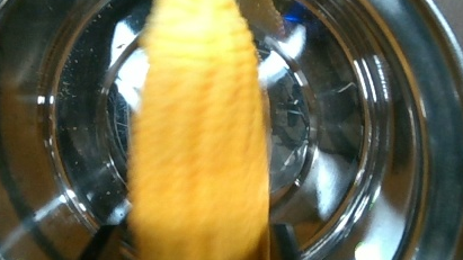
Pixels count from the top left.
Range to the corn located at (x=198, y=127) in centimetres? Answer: 16.3 centimetres
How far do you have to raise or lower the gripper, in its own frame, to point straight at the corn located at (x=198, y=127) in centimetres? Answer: 4.3 centimetres up
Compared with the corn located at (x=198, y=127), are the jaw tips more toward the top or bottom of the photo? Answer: bottom
